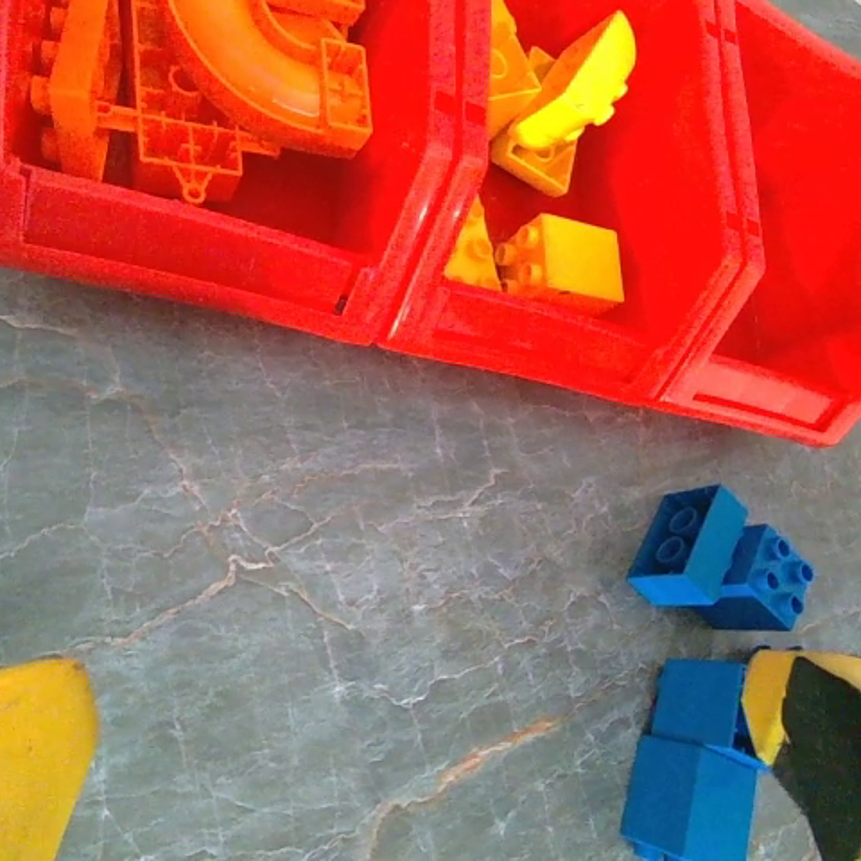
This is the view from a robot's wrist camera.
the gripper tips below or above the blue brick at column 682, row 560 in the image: below
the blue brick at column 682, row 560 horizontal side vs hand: right
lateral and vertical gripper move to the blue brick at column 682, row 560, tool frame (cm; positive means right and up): (10.0, -9.8)
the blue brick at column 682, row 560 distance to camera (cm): 28.3
